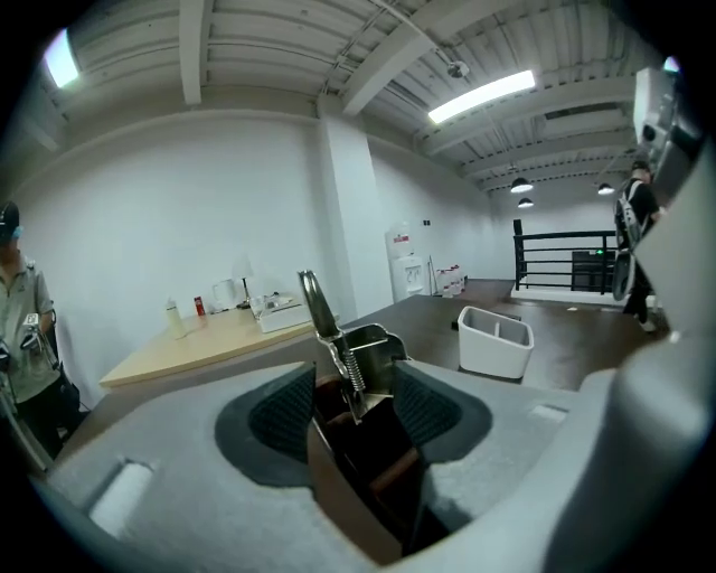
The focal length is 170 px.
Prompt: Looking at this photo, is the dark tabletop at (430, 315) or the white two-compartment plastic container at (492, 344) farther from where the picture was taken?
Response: the dark tabletop

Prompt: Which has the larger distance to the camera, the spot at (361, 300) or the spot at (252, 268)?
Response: the spot at (361, 300)

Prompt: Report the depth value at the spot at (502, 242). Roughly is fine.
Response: approx. 13 ft

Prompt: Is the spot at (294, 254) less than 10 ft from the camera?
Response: yes

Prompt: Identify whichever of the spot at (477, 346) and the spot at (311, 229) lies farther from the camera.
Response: the spot at (311, 229)

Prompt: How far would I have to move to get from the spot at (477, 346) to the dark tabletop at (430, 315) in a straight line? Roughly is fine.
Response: approx. 1 ft

